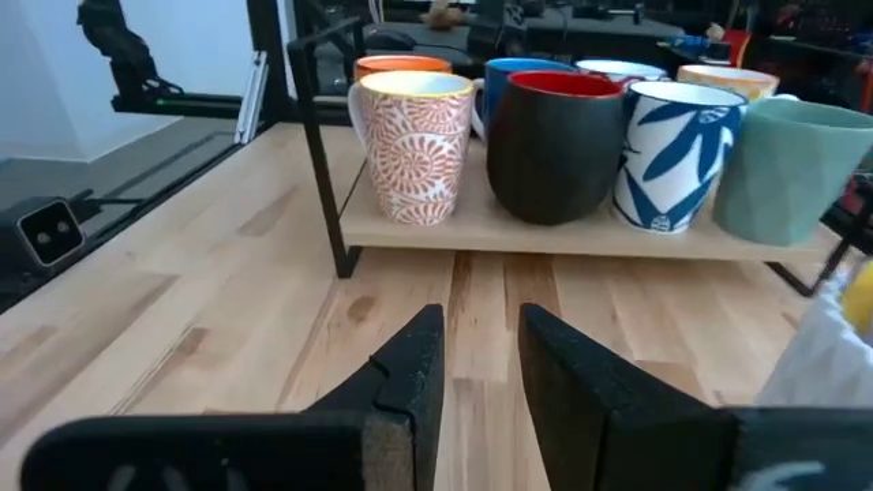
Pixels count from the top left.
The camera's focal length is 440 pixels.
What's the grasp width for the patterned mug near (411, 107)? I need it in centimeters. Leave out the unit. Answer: 7.4
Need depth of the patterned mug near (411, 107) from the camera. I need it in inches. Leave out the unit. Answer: 11.5
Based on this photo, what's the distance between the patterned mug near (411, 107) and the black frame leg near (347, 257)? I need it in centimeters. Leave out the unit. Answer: 13.5
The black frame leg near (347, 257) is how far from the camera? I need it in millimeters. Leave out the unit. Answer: 362
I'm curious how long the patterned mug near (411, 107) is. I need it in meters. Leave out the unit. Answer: 0.122
